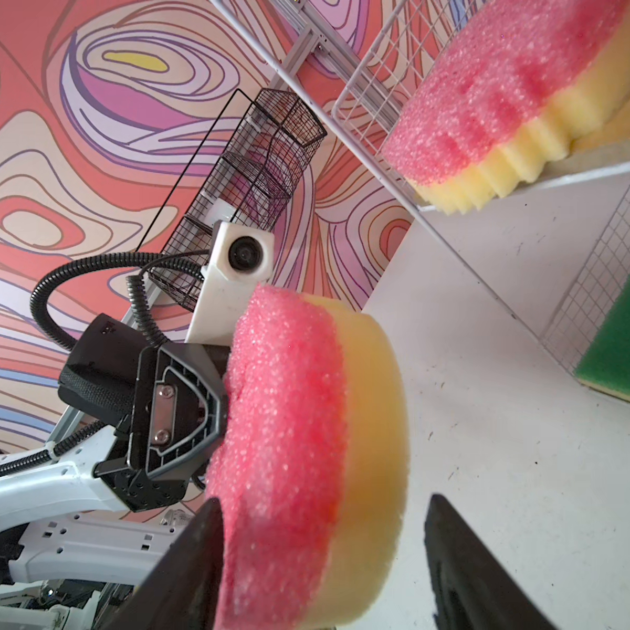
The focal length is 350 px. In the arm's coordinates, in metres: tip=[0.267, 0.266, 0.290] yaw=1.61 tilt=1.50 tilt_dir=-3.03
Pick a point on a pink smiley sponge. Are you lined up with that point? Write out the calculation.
Pink smiley sponge: at (308, 466)
Where the gripper would land if lowered straight down: (323, 515)
Gap right in the picture ≈ 0.012 m, after correcting for the viewing angle (in raw pixels, the point is left of the landing spot)
Gap up in the picture ≈ 0.001 m
Picture right, in the arm's axes = (cos(yaw), sin(yaw)) = (cos(1.61), sin(1.61)) = (-0.039, 0.999)
Picture up, in the arm's axes = (-sin(yaw), cos(yaw)) = (-0.999, -0.039)
Move = gap right × picture right + gap up × picture up = 0.012 × (-0.039, 0.999) + 0.001 × (-0.999, -0.039) = (-0.001, 0.012) m
Target = tip + move = (0.267, 0.266) + (-0.001, 0.012) = (0.266, 0.278) m
Distance to move = √((-0.001)² + 0.012²) = 0.012 m
Lined up (within 0.02 m)? 0.012 < 0.02, so yes
